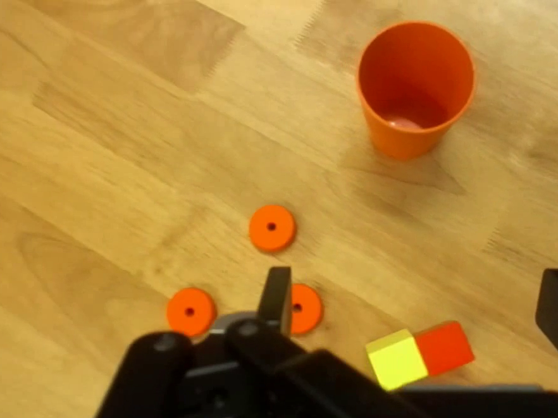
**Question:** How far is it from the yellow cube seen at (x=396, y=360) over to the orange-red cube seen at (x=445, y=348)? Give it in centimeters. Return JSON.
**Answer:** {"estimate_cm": 3.4}

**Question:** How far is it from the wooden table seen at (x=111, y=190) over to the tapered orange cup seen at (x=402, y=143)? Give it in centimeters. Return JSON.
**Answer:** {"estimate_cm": 24.1}

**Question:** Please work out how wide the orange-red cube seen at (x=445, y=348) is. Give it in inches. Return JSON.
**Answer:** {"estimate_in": 1.3}

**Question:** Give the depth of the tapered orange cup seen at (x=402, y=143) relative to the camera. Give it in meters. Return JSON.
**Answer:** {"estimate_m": 0.316}

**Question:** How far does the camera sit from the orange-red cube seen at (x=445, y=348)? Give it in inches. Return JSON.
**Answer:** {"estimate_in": 12.5}

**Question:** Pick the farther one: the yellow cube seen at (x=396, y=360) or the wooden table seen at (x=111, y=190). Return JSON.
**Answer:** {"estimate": "wooden table"}

